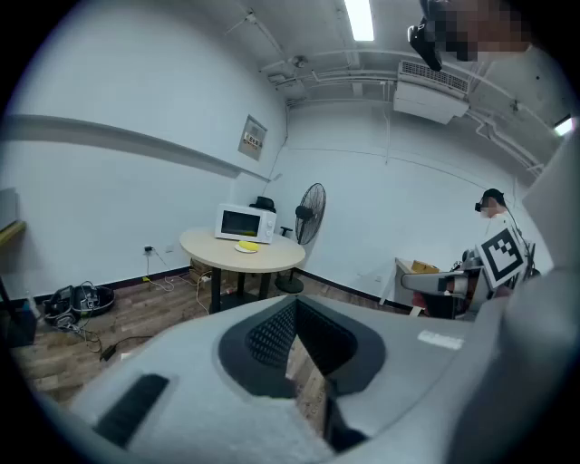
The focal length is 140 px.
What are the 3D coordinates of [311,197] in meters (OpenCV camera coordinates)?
(0.238, -0.420, 1.716)

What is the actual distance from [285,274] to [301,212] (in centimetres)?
103.0

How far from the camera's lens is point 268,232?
1.077 m

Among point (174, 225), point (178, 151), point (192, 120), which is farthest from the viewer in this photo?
point (174, 225)

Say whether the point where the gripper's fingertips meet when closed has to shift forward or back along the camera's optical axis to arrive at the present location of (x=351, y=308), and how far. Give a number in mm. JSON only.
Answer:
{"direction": "back", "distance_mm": 35}

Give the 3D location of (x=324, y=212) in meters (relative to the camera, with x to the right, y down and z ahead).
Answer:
(0.501, -0.270, 2.087)

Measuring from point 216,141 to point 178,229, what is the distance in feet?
3.706

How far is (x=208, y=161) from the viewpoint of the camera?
1459 mm

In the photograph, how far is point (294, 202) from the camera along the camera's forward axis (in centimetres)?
228.8

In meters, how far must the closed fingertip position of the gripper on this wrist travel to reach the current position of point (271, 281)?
1.920

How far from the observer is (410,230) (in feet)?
5.253

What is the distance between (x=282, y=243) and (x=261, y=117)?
6.427 ft

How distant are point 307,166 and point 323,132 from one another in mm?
676

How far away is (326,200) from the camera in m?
2.068

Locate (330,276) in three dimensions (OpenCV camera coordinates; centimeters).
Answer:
(60.5, 75.9, 209.5)

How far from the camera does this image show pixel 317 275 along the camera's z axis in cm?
217.4

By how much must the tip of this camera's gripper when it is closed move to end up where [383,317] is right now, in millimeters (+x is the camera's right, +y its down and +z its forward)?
(42, -5, -51)

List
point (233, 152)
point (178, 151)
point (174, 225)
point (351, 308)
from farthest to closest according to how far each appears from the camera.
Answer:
point (233, 152), point (174, 225), point (178, 151), point (351, 308)

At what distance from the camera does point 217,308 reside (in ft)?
3.260

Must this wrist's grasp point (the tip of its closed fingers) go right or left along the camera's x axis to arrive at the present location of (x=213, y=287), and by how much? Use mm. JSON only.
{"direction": "left", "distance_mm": 646}

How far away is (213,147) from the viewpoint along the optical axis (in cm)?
131.3

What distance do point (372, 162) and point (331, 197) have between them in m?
0.835

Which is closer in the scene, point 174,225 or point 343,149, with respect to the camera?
point 174,225

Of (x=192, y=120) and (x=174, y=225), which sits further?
(x=174, y=225)

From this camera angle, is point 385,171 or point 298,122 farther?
point 298,122

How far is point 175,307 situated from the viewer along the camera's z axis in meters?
0.955

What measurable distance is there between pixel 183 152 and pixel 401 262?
2944 mm
